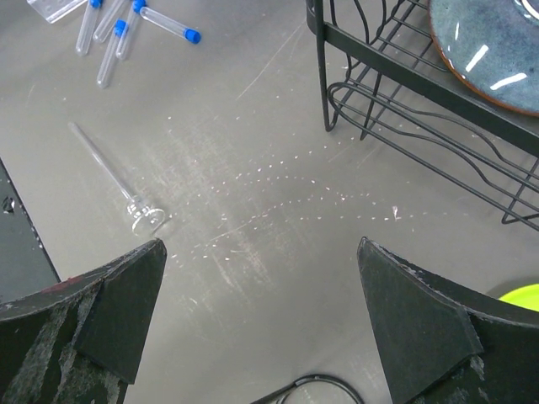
Where's the rack at (393, 62) relative to the claw, left or right? right
Is the blue cap at (191, 35) sitting left or right of the fingertips? left
Is the blue cap at (191, 35) still farther away than 19 centimeters along the line the tool tip is pointing? Return a boolean. true
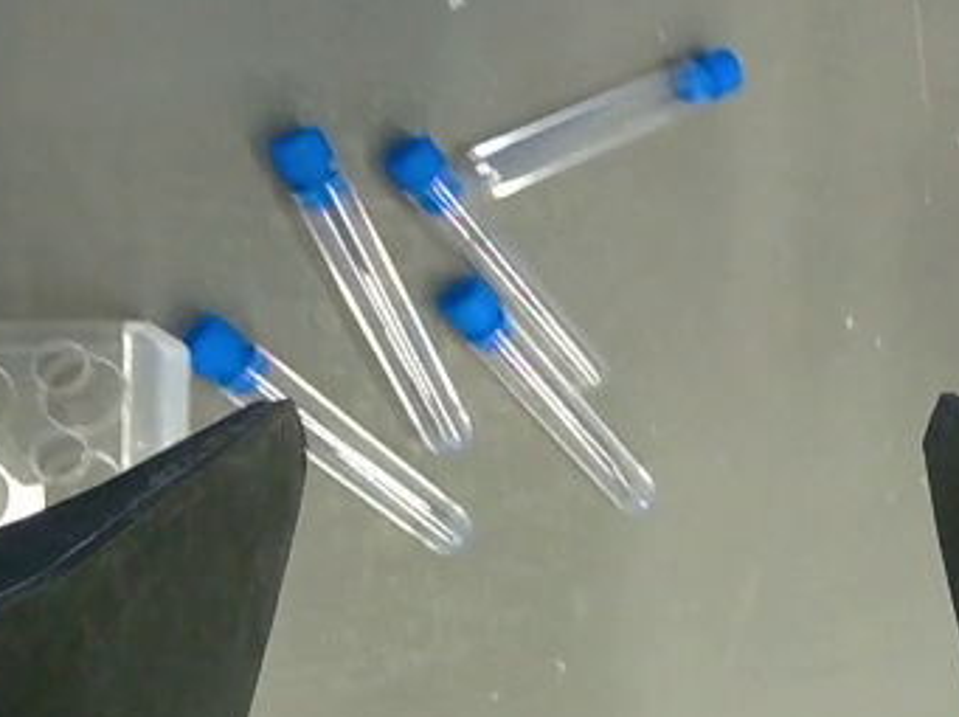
Where's the blue cap at (710, 74) relative to the claw, left or right? right
Is the blue cap at (710, 74) still farther away than 40 centimeters along the line the tool tip is pointing? Return a boolean. false
